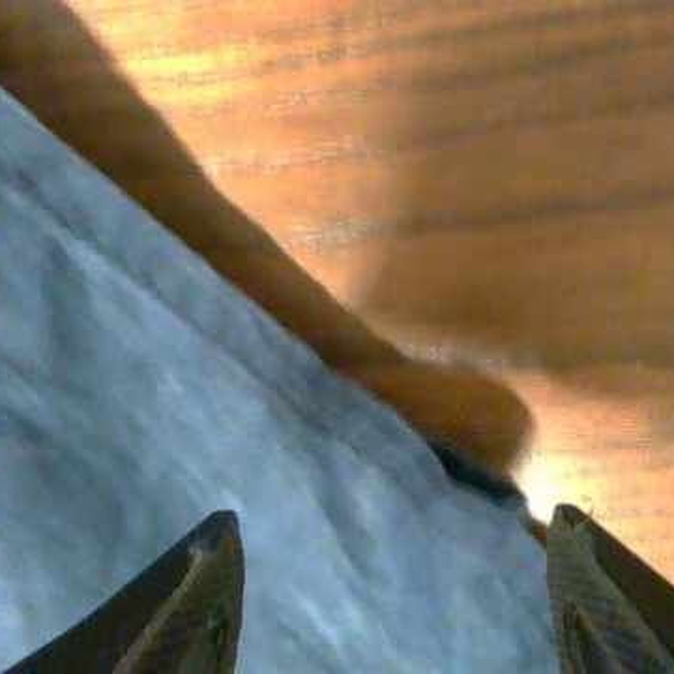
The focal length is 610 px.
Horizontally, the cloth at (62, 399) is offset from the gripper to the left.
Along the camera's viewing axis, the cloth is 14.0 centimetres out.
